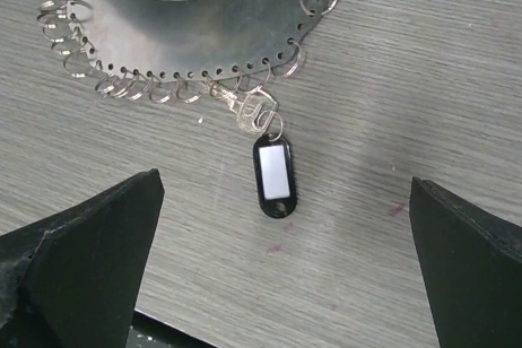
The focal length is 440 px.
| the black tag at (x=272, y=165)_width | 0.8 in. |
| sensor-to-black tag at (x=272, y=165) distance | 9.9 in. |
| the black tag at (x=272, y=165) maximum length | 1.9 in. |
